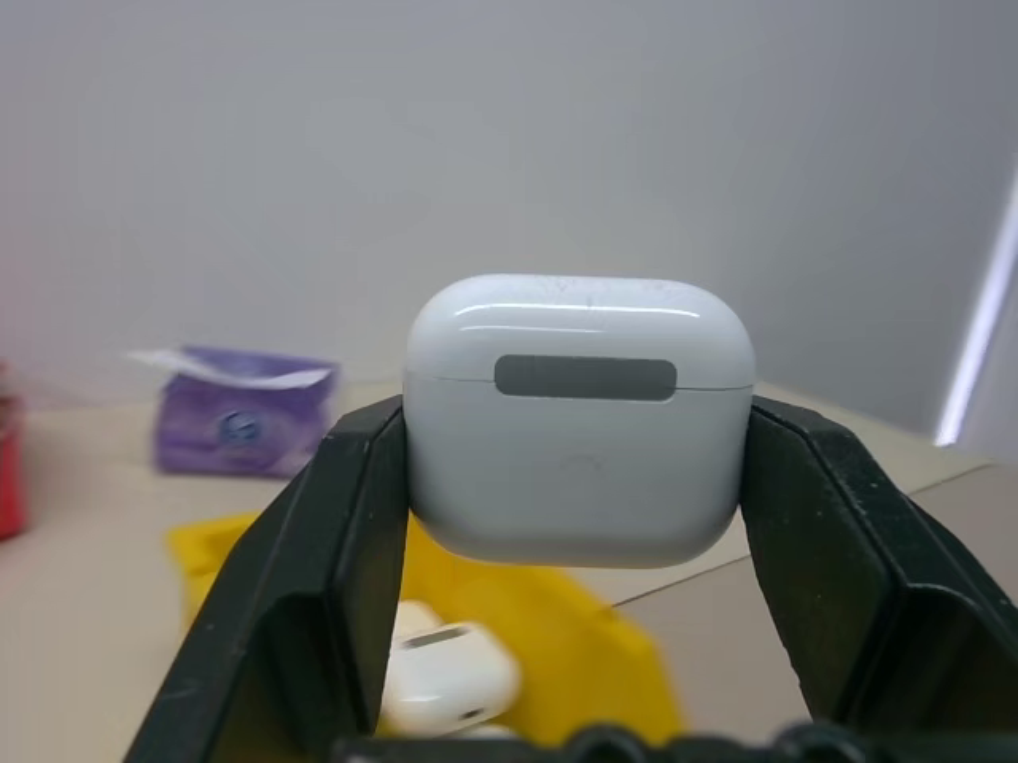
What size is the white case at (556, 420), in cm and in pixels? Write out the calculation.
True size ≈ 4.7 cm
Endpoints: (406, 415), (745, 427)
Size in pixels = √((745 - 406)² + (427 - 415)²) = 339 px
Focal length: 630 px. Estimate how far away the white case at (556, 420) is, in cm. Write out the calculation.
Depth = focal length × true size / size in pixels = 630 × 4.7 / 339 = 8.7 cm
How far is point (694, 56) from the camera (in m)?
0.78
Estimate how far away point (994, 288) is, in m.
0.98
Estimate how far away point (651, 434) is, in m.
0.09
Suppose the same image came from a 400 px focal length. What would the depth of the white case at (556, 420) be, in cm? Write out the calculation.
Depth = focal length × true size / size in pixels = 400 × 4.7 / 339 = 5.5 cm
